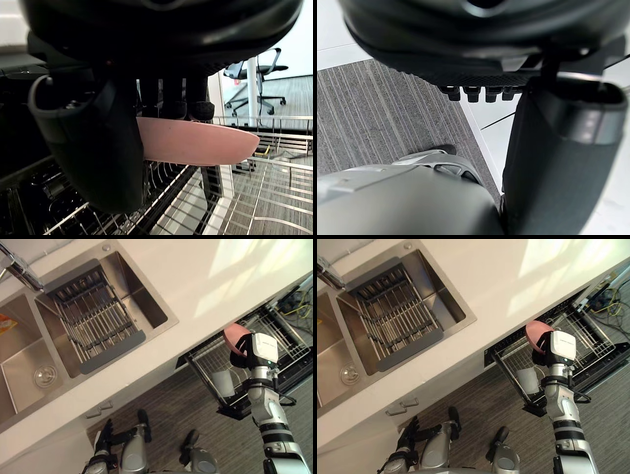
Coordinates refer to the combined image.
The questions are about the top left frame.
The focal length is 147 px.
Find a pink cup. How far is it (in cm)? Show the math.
Pixel: (200, 142)
Opposite edges: (194, 165), (198, 122)
Size in the image = sqrt((198 - 194)^2 + (165 - 122)^2) = 43 px
Actual size: about 2.8 cm
Distance from the camera = focal length * actual size / size in the image = 147 * 2.8 / 43 = 9.6 cm
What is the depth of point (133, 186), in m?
0.072
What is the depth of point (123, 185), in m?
0.067
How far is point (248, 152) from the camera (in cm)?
10.2
